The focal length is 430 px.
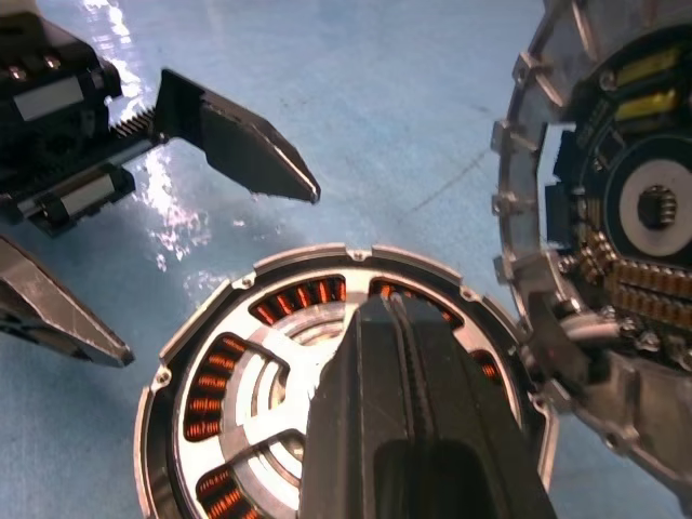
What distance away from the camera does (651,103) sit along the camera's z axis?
0.241 ft

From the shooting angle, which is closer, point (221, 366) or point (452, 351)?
point (452, 351)

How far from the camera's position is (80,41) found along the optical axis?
0.125 meters

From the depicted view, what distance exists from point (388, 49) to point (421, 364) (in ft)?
0.904

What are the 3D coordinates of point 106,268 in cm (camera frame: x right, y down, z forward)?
(-9.3, 0.2, 16.8)

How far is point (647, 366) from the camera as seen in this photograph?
7.5 centimetres

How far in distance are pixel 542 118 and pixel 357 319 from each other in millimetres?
62

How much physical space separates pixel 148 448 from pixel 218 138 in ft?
0.325

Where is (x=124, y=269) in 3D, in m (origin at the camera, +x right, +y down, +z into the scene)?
(-0.086, 0.003, 0.168)

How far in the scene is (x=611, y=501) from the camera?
112mm

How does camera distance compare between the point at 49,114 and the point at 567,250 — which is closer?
the point at 567,250

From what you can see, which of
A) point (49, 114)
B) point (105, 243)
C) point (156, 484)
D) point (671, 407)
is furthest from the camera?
point (105, 243)

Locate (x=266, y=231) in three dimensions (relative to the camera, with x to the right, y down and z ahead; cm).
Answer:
(-3.1, -1.3, 17.9)

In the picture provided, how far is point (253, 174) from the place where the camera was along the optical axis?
14.7 cm

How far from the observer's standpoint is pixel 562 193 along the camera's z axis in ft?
0.321

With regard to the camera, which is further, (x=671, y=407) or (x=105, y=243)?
(x=105, y=243)

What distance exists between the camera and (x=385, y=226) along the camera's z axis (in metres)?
0.179

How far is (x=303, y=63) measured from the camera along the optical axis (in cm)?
28.1

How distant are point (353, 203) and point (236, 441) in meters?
0.115

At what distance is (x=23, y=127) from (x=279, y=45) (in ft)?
0.730

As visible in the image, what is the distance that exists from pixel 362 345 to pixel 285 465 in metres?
0.044

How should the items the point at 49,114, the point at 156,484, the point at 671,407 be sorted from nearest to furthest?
the point at 671,407 → the point at 156,484 → the point at 49,114

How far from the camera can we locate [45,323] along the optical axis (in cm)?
9.3
